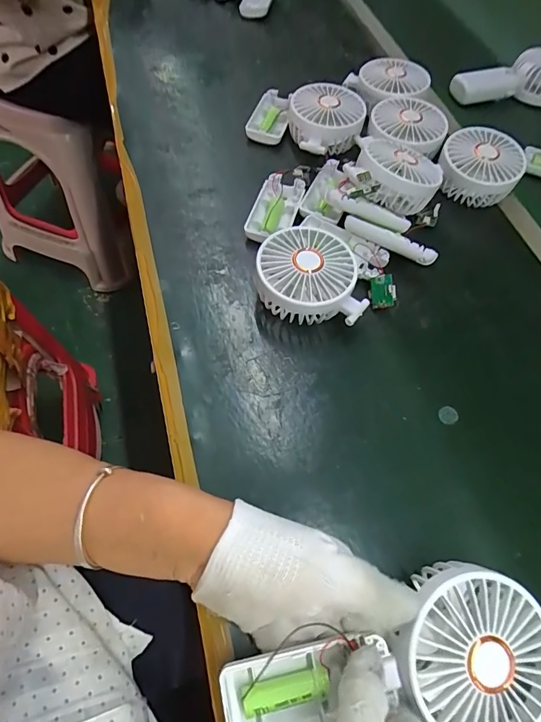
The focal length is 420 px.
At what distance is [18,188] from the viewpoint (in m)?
1.16

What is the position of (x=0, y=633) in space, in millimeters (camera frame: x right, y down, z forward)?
(-153, 155, 236)

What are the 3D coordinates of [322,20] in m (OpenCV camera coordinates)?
(0.088, -0.582, 0.710)

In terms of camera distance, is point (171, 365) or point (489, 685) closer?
point (489, 685)

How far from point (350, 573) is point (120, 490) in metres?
0.15

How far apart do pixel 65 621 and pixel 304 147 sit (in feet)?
1.67

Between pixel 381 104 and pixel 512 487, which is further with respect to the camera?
pixel 381 104

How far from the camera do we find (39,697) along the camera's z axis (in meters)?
0.27

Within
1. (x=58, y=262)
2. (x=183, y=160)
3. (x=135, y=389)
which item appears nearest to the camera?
(x=183, y=160)

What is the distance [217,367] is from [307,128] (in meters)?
0.32

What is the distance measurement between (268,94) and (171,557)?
544 mm

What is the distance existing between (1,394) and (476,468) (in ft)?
1.84

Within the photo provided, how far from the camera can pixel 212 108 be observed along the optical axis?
59.2 centimetres

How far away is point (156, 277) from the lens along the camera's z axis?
0.40 metres

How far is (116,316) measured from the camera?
123.8 centimetres

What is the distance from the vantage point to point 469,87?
0.57m

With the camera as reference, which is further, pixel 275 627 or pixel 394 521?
pixel 394 521

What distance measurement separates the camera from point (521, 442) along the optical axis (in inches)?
13.38

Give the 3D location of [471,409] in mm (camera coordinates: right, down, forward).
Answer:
(170, 41, 352)

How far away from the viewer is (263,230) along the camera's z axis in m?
0.42

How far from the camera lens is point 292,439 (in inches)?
13.11

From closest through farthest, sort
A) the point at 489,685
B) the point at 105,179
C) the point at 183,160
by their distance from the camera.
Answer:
the point at 489,685 → the point at 183,160 → the point at 105,179

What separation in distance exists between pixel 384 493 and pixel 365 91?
49.0 centimetres
